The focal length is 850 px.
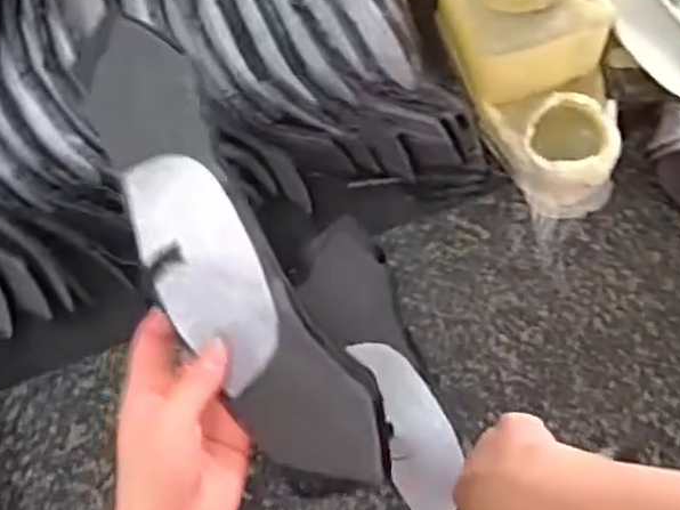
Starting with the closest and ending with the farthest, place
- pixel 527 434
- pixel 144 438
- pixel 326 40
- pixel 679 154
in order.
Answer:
1. pixel 144 438
2. pixel 527 434
3. pixel 326 40
4. pixel 679 154

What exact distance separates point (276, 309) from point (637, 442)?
0.339 m

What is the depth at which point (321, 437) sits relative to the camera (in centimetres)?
49.0

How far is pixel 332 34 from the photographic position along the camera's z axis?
2.049 ft

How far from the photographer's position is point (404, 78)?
26.29 inches

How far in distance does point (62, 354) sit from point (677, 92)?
0.550 meters

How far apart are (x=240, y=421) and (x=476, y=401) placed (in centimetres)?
24.5

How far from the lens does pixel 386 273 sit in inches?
27.55

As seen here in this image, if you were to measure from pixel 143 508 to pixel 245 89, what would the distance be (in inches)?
12.79

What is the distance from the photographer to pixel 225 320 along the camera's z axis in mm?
491

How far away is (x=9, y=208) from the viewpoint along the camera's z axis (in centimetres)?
64.3

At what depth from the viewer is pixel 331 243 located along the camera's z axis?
0.702 m

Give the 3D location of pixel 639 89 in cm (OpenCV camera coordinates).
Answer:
(24.4, -13.5, 68.1)

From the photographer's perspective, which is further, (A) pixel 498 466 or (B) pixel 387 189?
(B) pixel 387 189

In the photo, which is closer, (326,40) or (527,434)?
(527,434)

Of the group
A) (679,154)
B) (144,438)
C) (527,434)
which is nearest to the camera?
(144,438)

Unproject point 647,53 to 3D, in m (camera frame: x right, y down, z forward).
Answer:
(0.258, -0.169, 0.699)

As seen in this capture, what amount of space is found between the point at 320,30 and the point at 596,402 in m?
0.359

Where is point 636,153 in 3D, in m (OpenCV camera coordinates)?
(0.248, -0.085, 0.700)

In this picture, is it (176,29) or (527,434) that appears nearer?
(527,434)

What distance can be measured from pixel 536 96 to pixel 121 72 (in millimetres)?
329

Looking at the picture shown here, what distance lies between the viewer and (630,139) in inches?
27.81

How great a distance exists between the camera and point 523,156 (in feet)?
2.211
